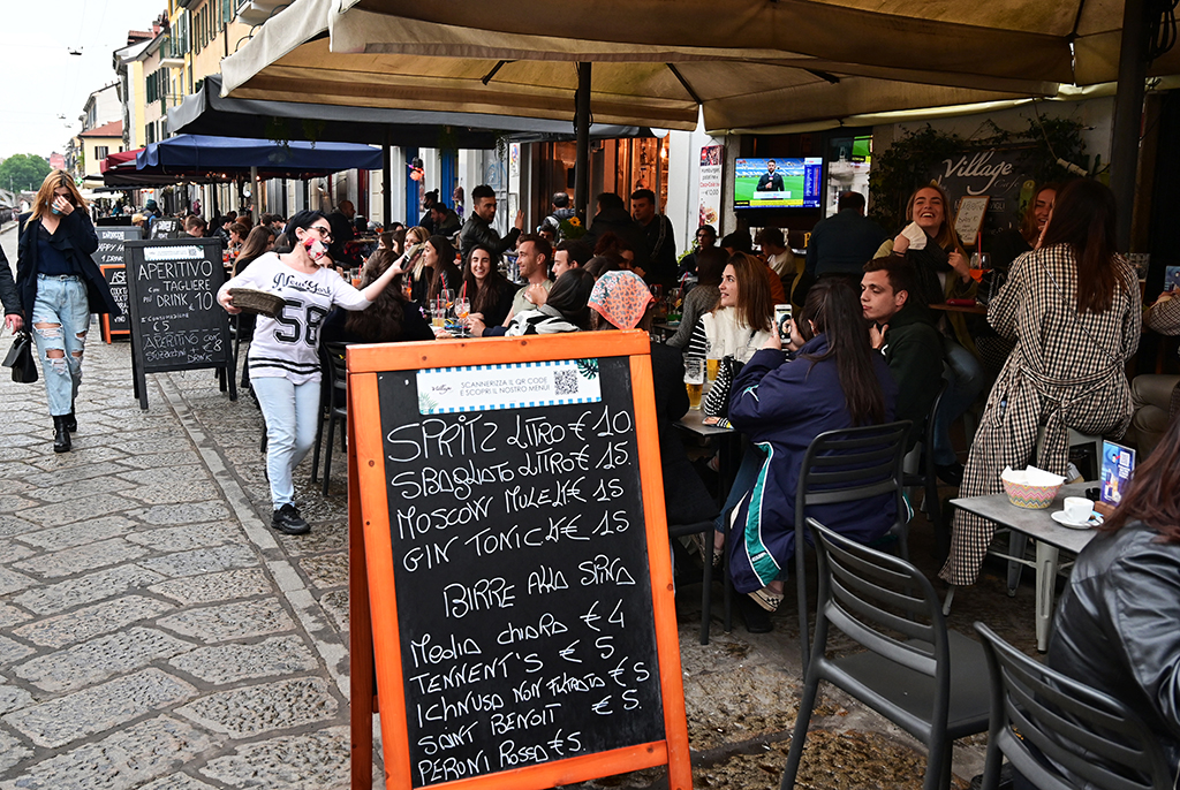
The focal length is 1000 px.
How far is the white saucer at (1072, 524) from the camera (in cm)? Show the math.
Endpoints: (1050, 516), (1104, 520)
Real size ~ 15.4 cm
Size in pixels = sqrt((1104 - 1050)**2 + (520 - 516)**2) = 54 px
Depth = focal length * real size / size in pixels = 1000 * 15.4 / 54 = 285.2 cm
